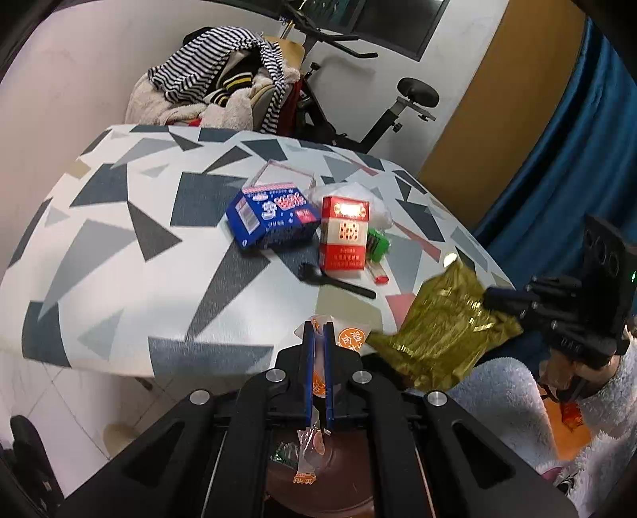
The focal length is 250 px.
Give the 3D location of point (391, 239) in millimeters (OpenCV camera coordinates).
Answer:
(131, -44, 412)

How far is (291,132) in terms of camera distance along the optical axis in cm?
110.9

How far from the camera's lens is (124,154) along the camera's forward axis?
0.34 metres

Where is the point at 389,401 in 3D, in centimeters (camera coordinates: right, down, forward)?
(2.3, 4.3, 6.7)

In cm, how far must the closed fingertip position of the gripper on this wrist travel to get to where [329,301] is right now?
14.9

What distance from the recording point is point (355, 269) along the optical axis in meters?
0.31

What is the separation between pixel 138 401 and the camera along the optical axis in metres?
0.45

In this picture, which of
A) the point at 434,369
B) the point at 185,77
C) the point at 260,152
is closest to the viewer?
the point at 434,369

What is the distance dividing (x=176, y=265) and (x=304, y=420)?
233 mm

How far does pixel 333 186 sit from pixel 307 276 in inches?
5.90

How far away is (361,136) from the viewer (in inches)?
50.49

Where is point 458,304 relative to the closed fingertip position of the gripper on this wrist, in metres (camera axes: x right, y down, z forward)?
(0.123, -0.001, 0.056)

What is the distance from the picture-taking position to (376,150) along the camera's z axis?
130.0 centimetres

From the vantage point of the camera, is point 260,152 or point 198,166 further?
point 260,152

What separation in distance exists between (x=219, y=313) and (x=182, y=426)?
7.00 inches

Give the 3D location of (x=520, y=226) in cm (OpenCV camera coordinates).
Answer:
(62.8, -11.8, 55.3)

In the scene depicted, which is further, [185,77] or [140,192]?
[185,77]

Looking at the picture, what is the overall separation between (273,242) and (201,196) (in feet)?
0.48

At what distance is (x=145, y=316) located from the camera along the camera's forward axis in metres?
0.19

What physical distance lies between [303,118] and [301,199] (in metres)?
1.06

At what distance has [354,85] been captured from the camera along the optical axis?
112.7 centimetres

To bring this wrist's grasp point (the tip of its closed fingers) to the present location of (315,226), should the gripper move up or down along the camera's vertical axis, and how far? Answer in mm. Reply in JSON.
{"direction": "up", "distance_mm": 84}

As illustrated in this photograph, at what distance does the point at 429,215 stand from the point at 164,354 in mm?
592

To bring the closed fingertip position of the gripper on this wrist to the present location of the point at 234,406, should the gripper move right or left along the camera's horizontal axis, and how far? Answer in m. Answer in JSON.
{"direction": "left", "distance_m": 0.025}

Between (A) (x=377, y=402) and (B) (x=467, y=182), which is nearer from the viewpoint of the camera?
(A) (x=377, y=402)

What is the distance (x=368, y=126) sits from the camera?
1235 mm

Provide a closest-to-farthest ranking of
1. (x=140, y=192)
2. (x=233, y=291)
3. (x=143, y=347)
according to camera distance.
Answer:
1. (x=143, y=347)
2. (x=233, y=291)
3. (x=140, y=192)
